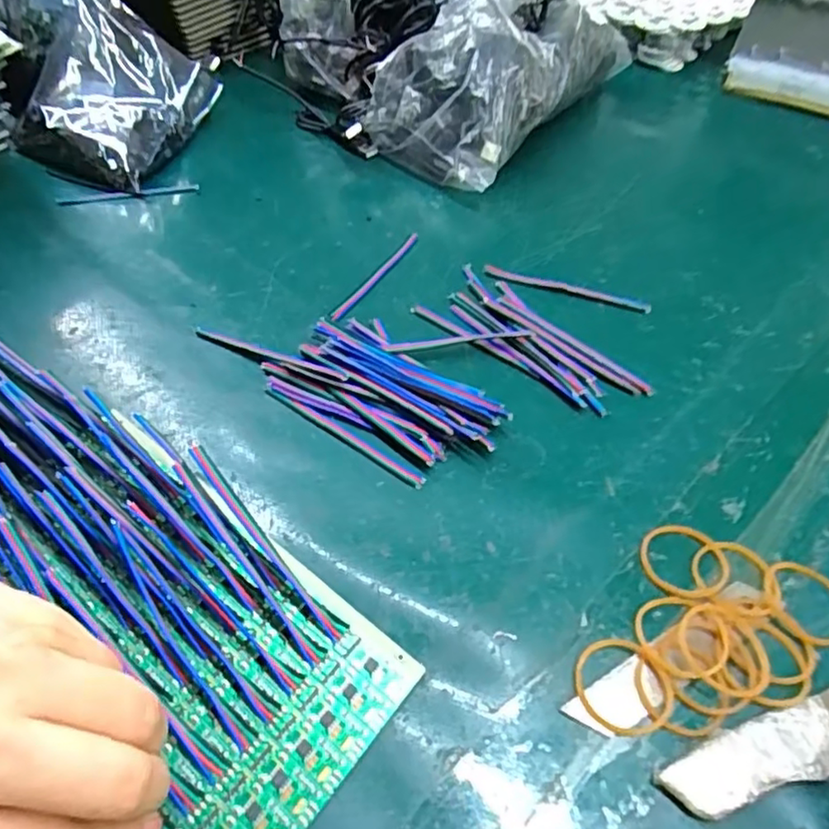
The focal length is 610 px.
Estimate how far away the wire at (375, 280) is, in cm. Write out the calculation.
Edges: (331, 322), (418, 235)
Real size: about 7.5 cm
Size in the image = sqrt((418 - 331)^2 + (322 - 235)^2) = 123 px
Depth = focal length * real size / size in the image = 610 * 7.5 / 123 = 37.2 cm
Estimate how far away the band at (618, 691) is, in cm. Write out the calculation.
Edges: (580, 723), (652, 673)
Real size: about 3.2 cm
Size in the image = sqrt((652 - 580)^2 + (723 - 673)^2) = 88 px
Depth = focal length * real size / size in the image = 610 * 3.2 / 88 = 22.2 cm
